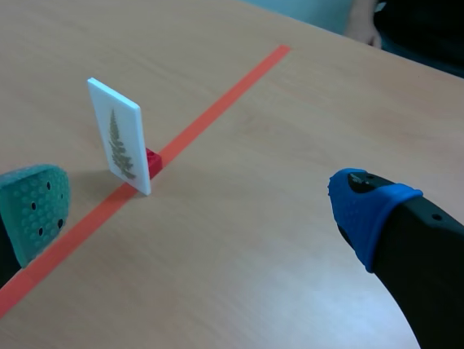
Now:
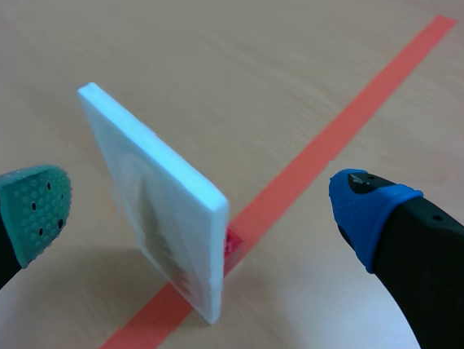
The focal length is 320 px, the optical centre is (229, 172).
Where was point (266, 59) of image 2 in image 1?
[176, 73]
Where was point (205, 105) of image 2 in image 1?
[140, 100]
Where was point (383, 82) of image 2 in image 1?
[243, 83]
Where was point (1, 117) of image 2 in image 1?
[12, 113]
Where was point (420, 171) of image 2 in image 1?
[256, 126]
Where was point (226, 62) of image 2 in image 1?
[152, 76]
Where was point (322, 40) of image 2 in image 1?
[211, 61]
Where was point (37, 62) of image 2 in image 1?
[29, 80]
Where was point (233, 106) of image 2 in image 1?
[156, 100]
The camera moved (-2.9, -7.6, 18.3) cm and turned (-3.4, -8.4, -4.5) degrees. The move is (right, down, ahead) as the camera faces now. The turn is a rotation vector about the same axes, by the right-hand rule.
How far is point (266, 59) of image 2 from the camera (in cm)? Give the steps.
In image 1: (176, 73)
Lens distortion: small
With the camera's turn undone = (176, 73) rotated by (3.4, 8.4, 4.5) degrees = (231, 51)
Shift in x = 231 − 266 = -35 px
Pixels from centre = 231 − 229 = 2 px
Depth = (focal length × move right − pixels from centre × move ahead) / shift = (320 × (-2.9) − 2 × 18.3) / (-35) = (-928 − 36.6) / (-35) = -964.6 / (-35) = 27.6 cm
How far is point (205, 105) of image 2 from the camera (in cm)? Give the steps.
In image 1: (140, 100)
Lens distortion: small
With the camera's turn undone = (140, 100) rotated by (3.4, 8.4, 4.5) degrees = (194, 77)
Shift in y = 77 − 105 = -28 px
Pixels from centre = 77 − 172 = -95 px
Depth = (focal length × move down − pixels from centre × move ahead) / shift = (320 × (-7.6) − (-95) × 18.3) / (-28) = (-2432 − (-1738.5)) / (-28) = -693.5 / (-28) = 24.8 cm
